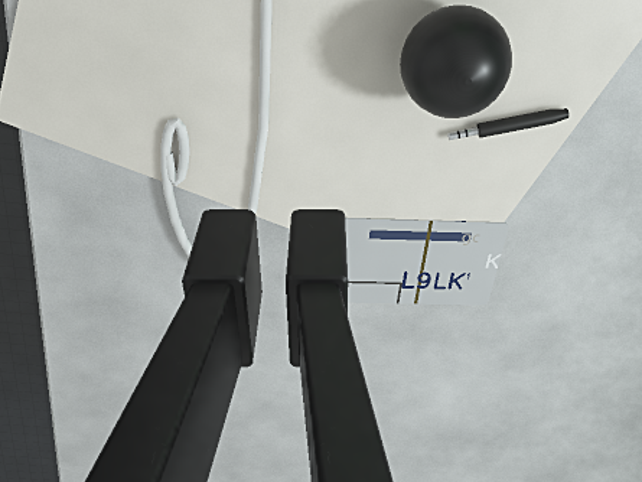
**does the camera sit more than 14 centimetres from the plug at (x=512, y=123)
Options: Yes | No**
Yes

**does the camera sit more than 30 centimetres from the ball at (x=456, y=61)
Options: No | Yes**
No

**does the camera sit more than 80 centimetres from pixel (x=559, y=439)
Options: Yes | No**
No

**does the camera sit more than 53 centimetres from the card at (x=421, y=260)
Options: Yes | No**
No

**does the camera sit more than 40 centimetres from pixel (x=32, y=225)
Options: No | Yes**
No

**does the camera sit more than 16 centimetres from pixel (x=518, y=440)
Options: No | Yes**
Yes

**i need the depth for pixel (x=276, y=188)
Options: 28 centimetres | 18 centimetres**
28 centimetres

